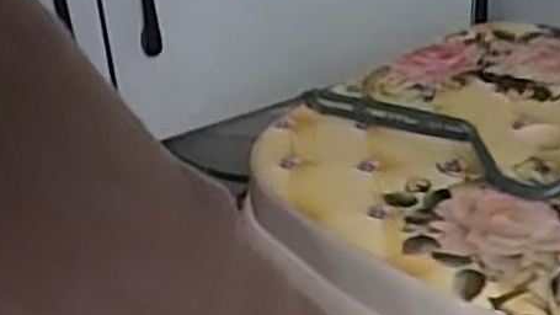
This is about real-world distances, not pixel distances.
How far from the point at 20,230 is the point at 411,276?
23.8 cm

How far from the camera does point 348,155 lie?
0.51 metres

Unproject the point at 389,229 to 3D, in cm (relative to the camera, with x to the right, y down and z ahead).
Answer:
(5.4, 3.6, 44.3)

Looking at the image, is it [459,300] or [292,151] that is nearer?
[459,300]

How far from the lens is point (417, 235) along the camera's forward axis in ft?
1.42

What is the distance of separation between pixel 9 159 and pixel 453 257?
0.847 feet

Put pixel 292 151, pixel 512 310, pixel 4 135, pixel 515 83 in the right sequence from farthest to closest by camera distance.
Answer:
1. pixel 515 83
2. pixel 292 151
3. pixel 512 310
4. pixel 4 135

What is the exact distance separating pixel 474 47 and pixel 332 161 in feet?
0.59

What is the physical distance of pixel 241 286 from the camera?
247 mm

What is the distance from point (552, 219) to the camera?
0.44 m

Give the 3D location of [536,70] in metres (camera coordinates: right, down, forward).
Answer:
(0.166, -0.056, 0.581)

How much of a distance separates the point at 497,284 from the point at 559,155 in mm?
124

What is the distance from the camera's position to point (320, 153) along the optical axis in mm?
509

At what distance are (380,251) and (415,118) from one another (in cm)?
11.9

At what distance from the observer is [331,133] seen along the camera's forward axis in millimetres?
529

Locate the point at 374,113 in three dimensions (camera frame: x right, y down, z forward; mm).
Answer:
(57, -26, 535)

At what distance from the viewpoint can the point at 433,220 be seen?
0.44 meters

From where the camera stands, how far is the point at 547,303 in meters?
0.38

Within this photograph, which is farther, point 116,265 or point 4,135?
point 116,265

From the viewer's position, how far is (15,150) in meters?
0.20

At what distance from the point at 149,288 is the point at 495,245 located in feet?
0.78

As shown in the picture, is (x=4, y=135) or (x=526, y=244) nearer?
(x=4, y=135)

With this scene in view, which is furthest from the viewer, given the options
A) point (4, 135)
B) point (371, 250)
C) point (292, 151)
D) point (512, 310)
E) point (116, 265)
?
point (292, 151)
